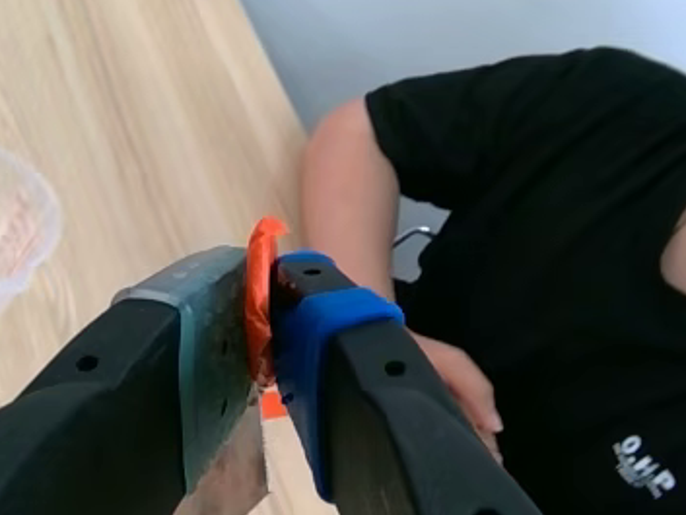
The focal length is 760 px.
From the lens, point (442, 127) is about 67 cm away.
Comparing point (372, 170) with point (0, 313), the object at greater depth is point (372, 170).
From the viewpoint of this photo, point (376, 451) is 8 cm away.
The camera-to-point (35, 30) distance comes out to 62 cm.
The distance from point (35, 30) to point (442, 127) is 35 cm.
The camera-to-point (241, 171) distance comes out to 68 cm.
